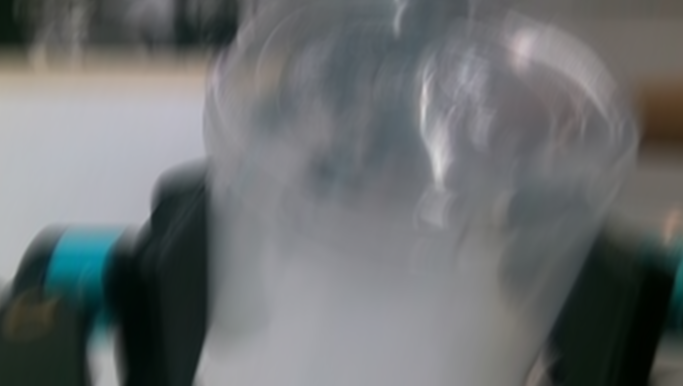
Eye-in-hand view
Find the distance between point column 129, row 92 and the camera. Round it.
55 cm

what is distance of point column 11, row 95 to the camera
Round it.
55 cm

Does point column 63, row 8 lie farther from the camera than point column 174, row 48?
Yes

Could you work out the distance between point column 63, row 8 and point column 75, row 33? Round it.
41 cm

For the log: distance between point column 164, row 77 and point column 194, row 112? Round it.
10 cm

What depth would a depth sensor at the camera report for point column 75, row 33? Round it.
217 cm

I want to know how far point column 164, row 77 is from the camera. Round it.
59 cm

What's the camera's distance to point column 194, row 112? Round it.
52 cm

